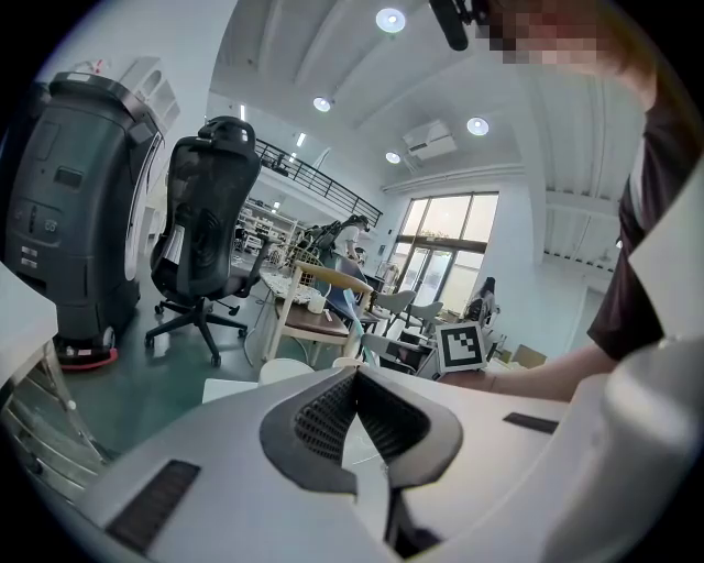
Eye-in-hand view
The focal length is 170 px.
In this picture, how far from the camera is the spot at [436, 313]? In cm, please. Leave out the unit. 193
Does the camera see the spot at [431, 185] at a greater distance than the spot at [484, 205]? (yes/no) yes
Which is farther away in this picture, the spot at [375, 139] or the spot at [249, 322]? spot at [375, 139]
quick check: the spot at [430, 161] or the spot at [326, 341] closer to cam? spot at [326, 341]
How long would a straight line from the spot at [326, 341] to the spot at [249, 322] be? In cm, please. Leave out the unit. 92
